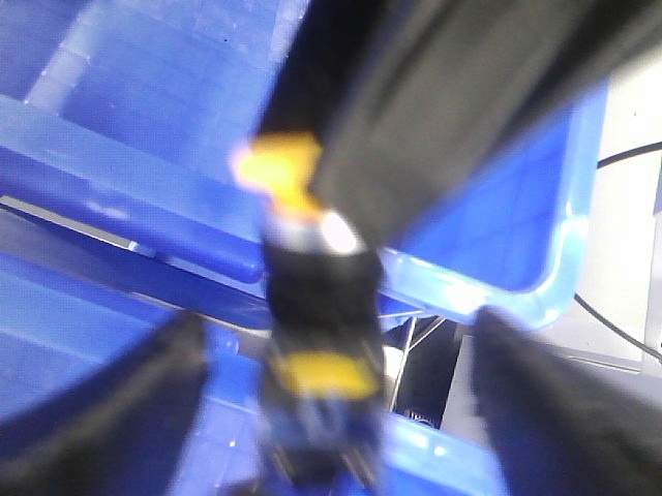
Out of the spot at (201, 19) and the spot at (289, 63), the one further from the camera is the spot at (201, 19).
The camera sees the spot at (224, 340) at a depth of 178 mm.
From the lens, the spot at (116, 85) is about 357 mm away.
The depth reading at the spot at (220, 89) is 375 mm.
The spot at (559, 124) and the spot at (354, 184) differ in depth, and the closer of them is the spot at (354, 184).
